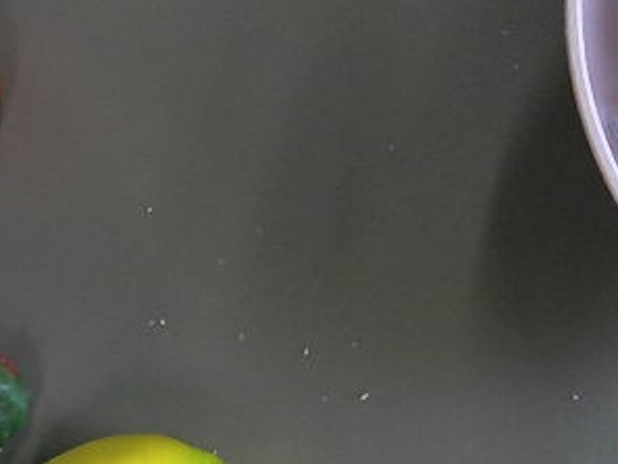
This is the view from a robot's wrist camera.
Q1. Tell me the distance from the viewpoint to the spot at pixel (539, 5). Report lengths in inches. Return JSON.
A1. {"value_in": 12.5}

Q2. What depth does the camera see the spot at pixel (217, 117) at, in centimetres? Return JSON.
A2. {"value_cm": 33.7}

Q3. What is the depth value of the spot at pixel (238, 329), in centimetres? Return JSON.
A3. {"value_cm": 33.3}

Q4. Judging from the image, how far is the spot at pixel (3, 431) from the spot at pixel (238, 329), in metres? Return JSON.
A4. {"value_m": 0.085}

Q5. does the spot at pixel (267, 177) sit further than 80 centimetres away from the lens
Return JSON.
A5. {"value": false}

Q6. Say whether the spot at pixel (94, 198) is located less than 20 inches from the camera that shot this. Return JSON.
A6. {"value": true}

